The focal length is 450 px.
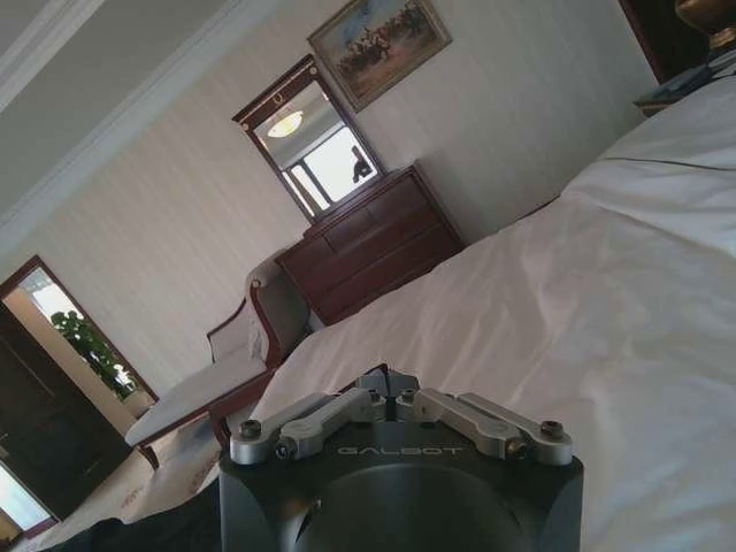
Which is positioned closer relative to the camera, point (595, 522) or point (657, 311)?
point (595, 522)

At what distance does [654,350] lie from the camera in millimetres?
554

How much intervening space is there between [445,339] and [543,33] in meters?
2.669

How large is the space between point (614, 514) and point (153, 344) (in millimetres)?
4138

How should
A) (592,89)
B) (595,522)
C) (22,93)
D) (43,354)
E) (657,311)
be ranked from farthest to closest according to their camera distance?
(43,354), (592,89), (22,93), (657,311), (595,522)

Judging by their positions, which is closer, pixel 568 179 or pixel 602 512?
pixel 602 512

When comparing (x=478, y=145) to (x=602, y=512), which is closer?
(x=602, y=512)

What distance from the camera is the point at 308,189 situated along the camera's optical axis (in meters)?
3.335

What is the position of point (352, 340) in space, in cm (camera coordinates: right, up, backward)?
(-2.9, -17.4, -127.5)

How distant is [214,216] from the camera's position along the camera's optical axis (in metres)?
3.520

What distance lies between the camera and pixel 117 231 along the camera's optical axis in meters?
3.682

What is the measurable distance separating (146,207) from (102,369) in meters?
2.176

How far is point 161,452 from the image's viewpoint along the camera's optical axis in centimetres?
377.6

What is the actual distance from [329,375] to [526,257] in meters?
0.572

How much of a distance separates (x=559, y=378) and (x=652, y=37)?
9.541ft

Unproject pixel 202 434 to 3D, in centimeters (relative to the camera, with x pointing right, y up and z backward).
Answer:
(-126.0, -122.2, -353.9)

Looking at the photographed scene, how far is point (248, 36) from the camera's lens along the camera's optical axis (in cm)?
306.7

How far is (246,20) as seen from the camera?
9.938 feet

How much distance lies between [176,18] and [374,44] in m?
1.244

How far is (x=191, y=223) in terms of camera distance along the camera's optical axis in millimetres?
3566

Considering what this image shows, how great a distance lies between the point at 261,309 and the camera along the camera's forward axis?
2951mm

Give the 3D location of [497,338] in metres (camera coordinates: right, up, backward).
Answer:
(0.243, -0.107, -0.813)

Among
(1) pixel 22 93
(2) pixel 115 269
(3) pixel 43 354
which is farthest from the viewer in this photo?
(3) pixel 43 354
